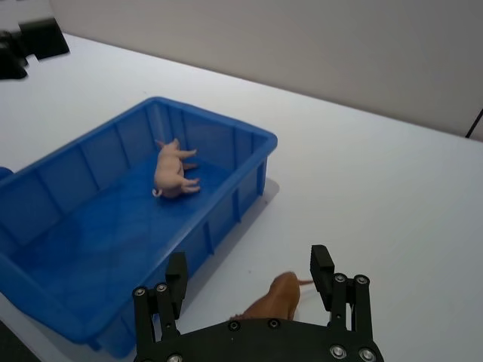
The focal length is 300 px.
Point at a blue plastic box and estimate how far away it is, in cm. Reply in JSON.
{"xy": [219, 128], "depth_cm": 33.6}
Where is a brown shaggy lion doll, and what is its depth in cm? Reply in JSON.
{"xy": [272, 296], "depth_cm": 20.4}
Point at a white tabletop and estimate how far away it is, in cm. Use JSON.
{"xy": [377, 188], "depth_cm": 35.3}
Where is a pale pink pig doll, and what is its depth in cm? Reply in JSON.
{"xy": [172, 167], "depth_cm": 33.2}
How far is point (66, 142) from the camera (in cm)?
43.5
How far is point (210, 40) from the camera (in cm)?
57.9
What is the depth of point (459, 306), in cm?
24.7
